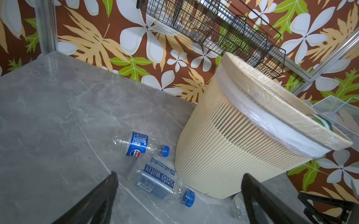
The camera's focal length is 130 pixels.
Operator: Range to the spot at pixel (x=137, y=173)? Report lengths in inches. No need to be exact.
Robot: 10 inches.
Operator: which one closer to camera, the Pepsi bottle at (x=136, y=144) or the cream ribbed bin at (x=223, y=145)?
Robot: The cream ribbed bin is nearer.
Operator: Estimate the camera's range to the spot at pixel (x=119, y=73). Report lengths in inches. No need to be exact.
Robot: The depth is 24 inches.
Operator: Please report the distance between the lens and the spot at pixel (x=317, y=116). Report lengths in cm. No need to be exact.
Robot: 23 centimeters, roughly.
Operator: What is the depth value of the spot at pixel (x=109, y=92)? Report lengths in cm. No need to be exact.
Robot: Estimated at 47 centimeters.
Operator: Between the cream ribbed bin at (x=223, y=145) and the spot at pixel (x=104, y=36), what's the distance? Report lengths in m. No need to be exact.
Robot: About 0.58 meters, straight-line.
